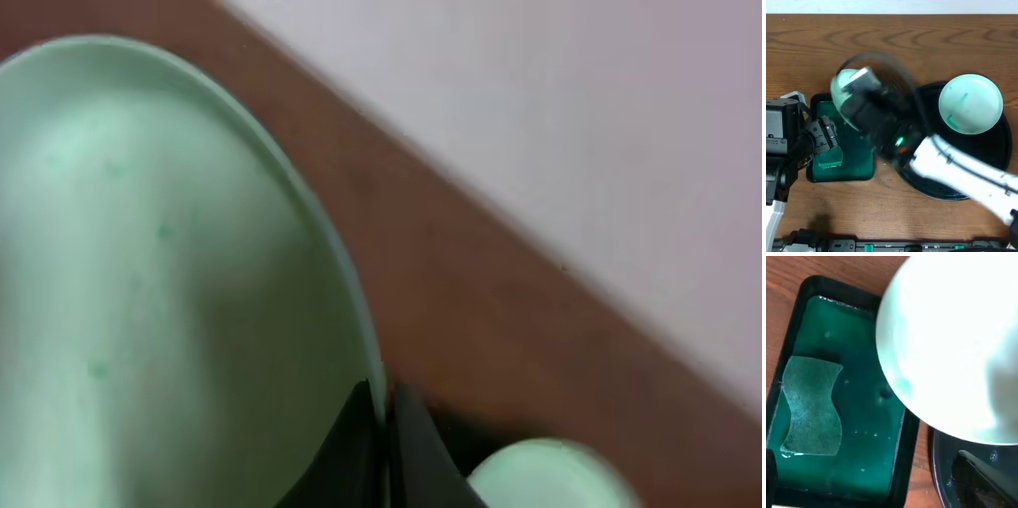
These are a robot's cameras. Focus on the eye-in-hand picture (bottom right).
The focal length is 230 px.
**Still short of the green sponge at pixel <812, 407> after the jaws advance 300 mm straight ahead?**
no

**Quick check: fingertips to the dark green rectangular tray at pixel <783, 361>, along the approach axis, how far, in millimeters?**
About 201 mm, forward only.

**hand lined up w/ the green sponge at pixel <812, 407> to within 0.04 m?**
no

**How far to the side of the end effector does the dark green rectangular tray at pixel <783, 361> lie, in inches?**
Estimate: 4.1 in left.

